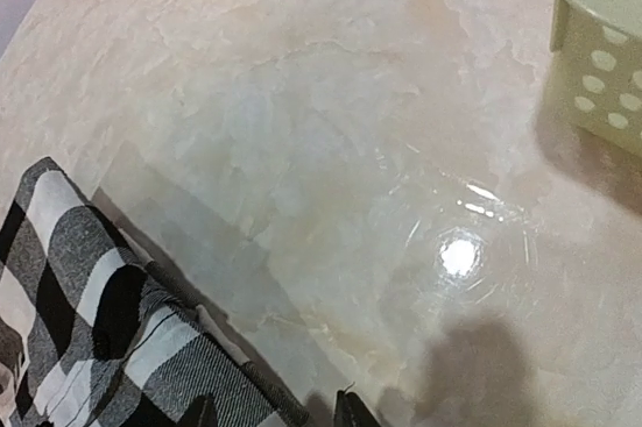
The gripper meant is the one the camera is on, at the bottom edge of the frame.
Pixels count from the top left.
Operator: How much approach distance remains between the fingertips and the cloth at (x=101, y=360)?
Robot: 4.7 centimeters
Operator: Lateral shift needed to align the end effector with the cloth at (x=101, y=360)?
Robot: left: 7.2 centimeters
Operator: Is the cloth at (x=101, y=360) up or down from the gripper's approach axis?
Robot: down
